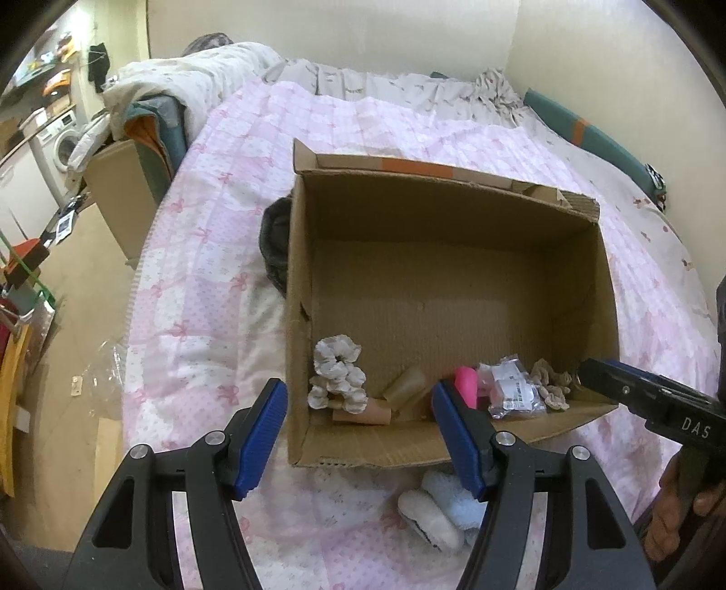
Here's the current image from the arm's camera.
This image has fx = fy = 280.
### Which one's nearer, point (512, 423) or point (170, 360)?
Point (512, 423)

### Which one's nearer, point (237, 381) or point (306, 376)?
Point (306, 376)

### Which one's nearer, point (361, 133) or point (390, 312)?
Point (390, 312)

